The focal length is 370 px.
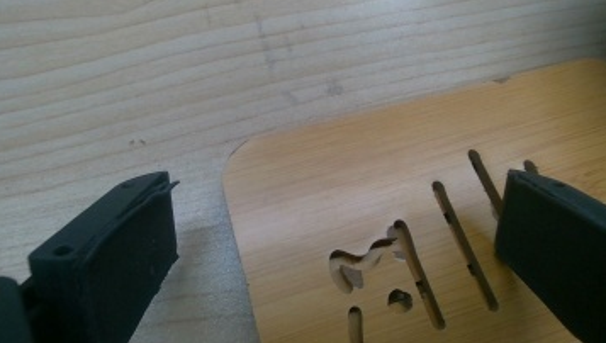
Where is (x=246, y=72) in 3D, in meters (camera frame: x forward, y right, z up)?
(0.134, -0.020, 0.036)

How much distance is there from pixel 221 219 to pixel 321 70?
0.215ft

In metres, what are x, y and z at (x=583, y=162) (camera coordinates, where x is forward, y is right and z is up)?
(0.119, 0.090, 0.003)

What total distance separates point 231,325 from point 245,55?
9.3 cm

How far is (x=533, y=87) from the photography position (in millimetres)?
129

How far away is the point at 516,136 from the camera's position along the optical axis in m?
0.121

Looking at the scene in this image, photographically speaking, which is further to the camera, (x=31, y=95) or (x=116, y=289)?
(x=31, y=95)

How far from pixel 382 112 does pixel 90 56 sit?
10.6cm

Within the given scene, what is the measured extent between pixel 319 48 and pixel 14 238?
11.8 cm

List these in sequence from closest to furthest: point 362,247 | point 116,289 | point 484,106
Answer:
1. point 116,289
2. point 362,247
3. point 484,106

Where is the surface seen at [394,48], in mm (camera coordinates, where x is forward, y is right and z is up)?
(143, 35, 48)

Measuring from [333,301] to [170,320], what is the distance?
1.77 inches

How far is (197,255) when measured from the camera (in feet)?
0.353

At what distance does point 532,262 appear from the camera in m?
0.081

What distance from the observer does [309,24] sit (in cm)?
14.4

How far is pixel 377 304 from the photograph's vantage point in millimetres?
98

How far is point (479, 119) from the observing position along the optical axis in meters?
0.123

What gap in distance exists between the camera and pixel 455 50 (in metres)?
0.144

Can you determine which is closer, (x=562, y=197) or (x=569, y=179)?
(x=562, y=197)

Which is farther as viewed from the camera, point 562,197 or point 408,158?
point 408,158

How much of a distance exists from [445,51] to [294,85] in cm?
6.2

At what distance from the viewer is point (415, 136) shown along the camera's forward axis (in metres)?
0.119

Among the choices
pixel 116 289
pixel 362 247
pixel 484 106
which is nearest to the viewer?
pixel 116 289
